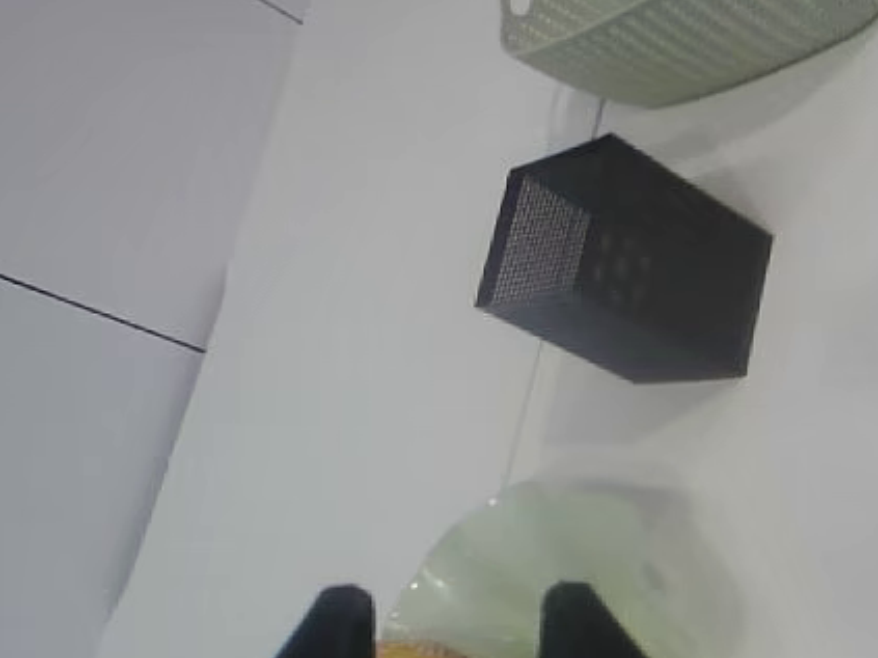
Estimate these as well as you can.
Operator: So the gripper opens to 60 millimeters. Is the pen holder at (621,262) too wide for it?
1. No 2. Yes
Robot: 2.
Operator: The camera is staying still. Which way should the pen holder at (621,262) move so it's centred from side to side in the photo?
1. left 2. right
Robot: 1.
